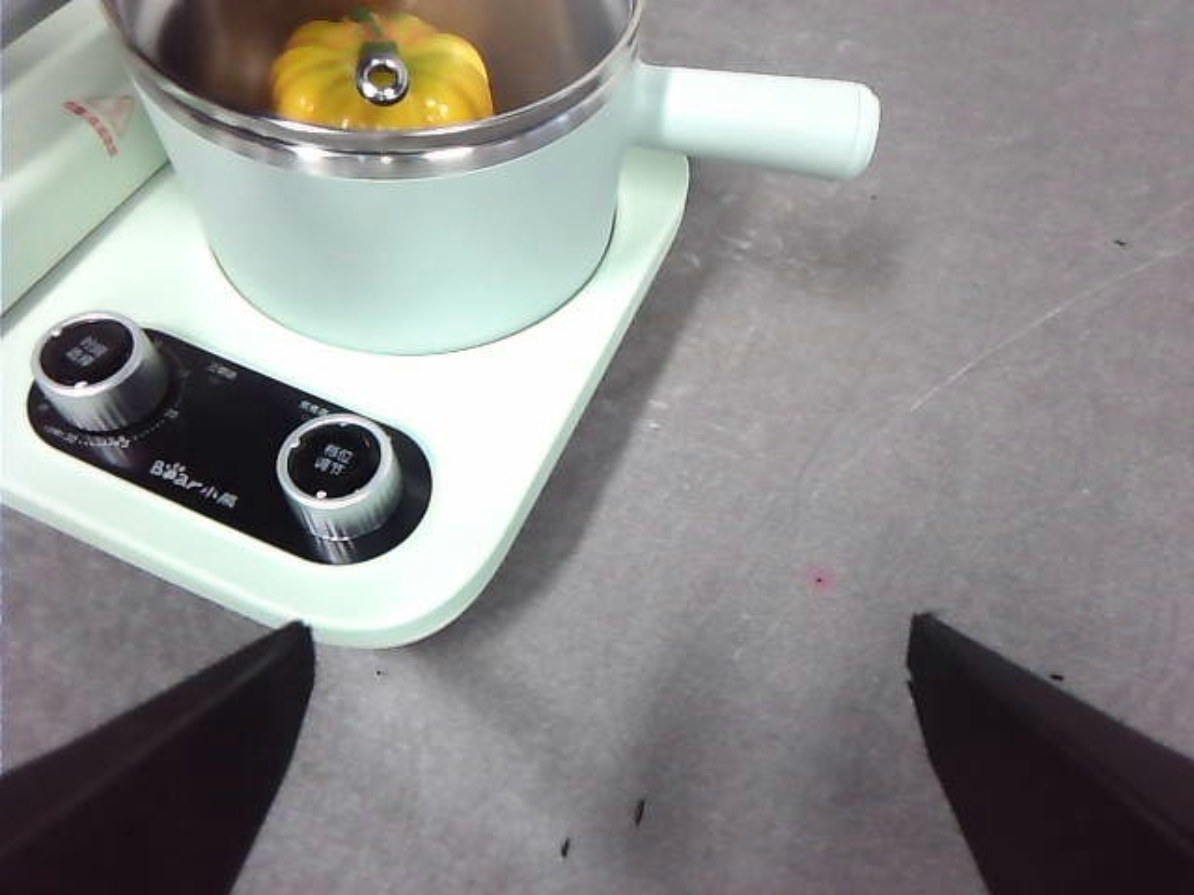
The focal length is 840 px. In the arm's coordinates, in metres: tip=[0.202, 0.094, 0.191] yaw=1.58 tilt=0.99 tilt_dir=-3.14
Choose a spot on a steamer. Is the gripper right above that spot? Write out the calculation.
Steamer: at (413, 245)
Going straight down, the gripper lands at: (599, 861)
Gap right in the picture ~ -0.060 m
Gap up in the picture ~ 0.147 m
Picture right, in the arm's axes = (cos(yaw), sin(yaw)) = (cos(1.58), sin(1.58)) = (-0.009, 1.000)
Picture up, in the arm's axes = (-sin(yaw), cos(yaw)) = (-1.000, -0.009)
Move = gap right * picture right + gap up * picture up = -0.060 * (-0.009, 1.000) + 0.147 * (-1.000, -0.009) = (-0.146, -0.061) m
Target = tip + move = (0.202, 0.094) + (-0.146, -0.061) = (0.056, 0.033) m
Length of the move = sqrt((-0.146)**2 + (-0.061)**2) = 0.158 m
Lined up (within 0.02 m)? 0.158 >= 0.02, so no
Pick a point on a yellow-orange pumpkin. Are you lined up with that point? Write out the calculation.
Yellow-orange pumpkin: at (319, 84)
Going straight down, the gripper lands at: (599, 861)
Gap right in the picture ~ -0.099 m
Gap up in the picture ~ 0.215 m
Picture right, in the arm's axes = (cos(yaw), sin(yaw)) = (cos(1.58), sin(1.58)) = (-0.009, 1.000)
Picture up, in the arm's axes = (-sin(yaw), cos(yaw)) = (-1.000, -0.009)
Move = gap right * picture right + gap up * picture up = -0.099 * (-0.009, 1.000) + 0.215 * (-1.000, -0.009) = (-0.214, -0.101) m
Target = tip + move = (0.202, 0.094) + (-0.214, -0.101) = (-0.012, -0.007) m
Length of the move = sqrt((-0.214)**2 + (-0.101)**2) = 0.237 m
Lined up (within 0.02 m)? 0.237 >= 0.02, so no
